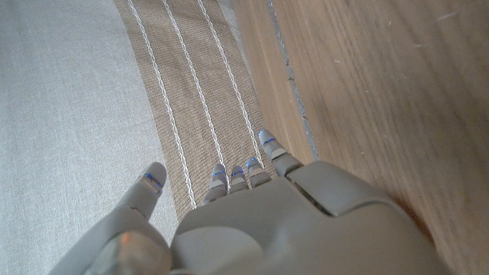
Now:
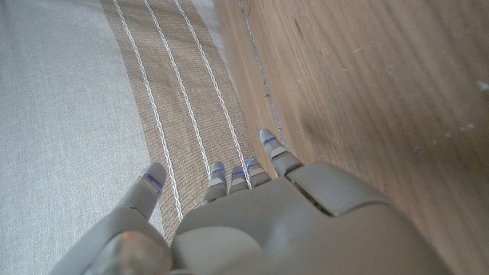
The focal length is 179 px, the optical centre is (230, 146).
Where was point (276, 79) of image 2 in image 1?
[304, 59]
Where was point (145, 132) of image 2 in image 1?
[156, 118]
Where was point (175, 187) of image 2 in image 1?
[187, 175]
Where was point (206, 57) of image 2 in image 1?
[217, 36]
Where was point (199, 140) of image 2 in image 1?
[211, 126]
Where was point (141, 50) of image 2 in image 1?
[149, 30]
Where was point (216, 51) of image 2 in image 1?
[228, 29]
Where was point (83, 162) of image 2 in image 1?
[96, 150]
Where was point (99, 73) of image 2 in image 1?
[106, 56]
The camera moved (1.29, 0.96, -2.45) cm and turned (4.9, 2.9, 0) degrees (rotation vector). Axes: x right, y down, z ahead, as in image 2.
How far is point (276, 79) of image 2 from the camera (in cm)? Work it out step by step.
Same point in image 1: (304, 59)
Lens distortion: small, but non-square pixels can throw off triangulation
Depth by eye: about 24.9 cm
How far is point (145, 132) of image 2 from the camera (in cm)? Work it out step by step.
Same point in image 1: (156, 118)
Lens distortion: small
Without the rotation = (156, 118) rotated by (-4.9, -2.9, 0) degrees = (146, 133)
Disparity in x = 146 - 145 = 1 px, too small to triangulate
Depth by eye: about 53.4 cm
